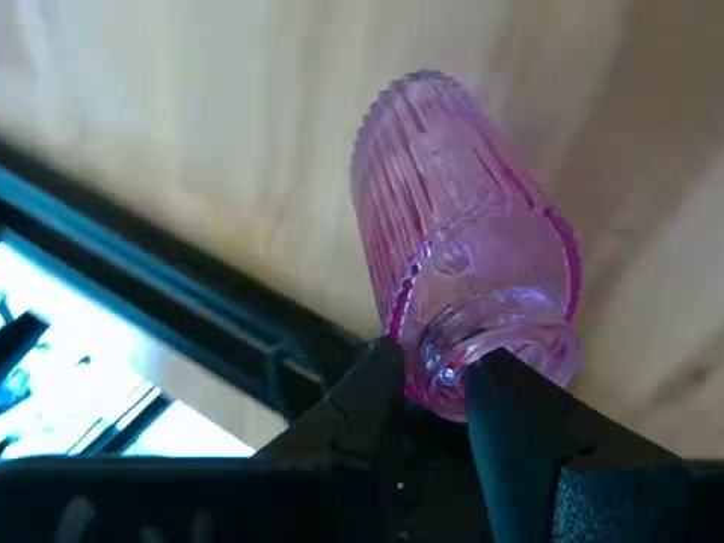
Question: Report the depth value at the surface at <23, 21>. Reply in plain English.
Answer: Maybe 23.1 centimeters.

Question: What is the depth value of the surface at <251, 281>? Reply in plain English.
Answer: The surface at <251, 281> sits about 25.3 centimeters away.

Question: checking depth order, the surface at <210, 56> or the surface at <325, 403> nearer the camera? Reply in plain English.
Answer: Pretty sure it's the surface at <325, 403>.

